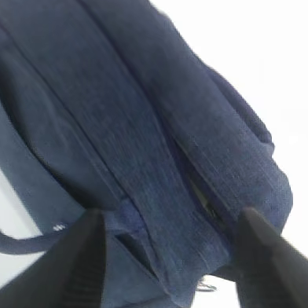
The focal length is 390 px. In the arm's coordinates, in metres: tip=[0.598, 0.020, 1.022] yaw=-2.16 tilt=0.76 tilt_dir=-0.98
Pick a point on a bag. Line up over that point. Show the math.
Bag: at (132, 116)
Where the gripper would land: (67, 254)
Error right in the picture ≈ 0.006 m
Error up in the picture ≈ 0.068 m
Picture right, in the arm's axes = (cos(yaw), sin(yaw)) = (cos(-2.16), sin(-2.16)) = (-0.556, -0.831)
Picture up, in the arm's axes = (-sin(yaw), cos(yaw)) = (0.831, -0.556)
Move = error right × picture right + error up × picture up = 0.006 × (-0.556, -0.831) + 0.068 × (0.831, -0.556) = (0.053, -0.043) m
Target = tip + move = (0.598, 0.020) + (0.053, -0.043) = (0.651, -0.023) m
Length of the move = √(0.053² + (-0.043)²) = 0.068 m
Lined up before moving (within 0.02 m)? 0.068 ≥ 0.02, so no
